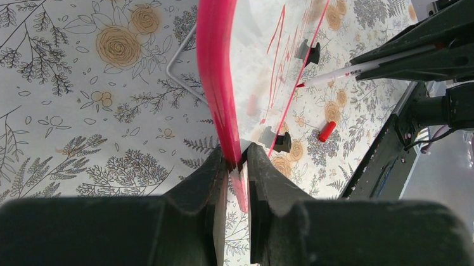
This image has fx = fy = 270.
Is the gripper's aim off the marker at pixel column 350, row 71 by no more than 40 mm? (yes/no) No
Where does the red cap at pixel column 327, row 130 sit, left or right, with respect to the gripper? I'm going with right.
Is the red cap at pixel column 327, row 130 beyond where the jaws end up after a 130 mm advance along their pointing direction? (yes/no) Yes
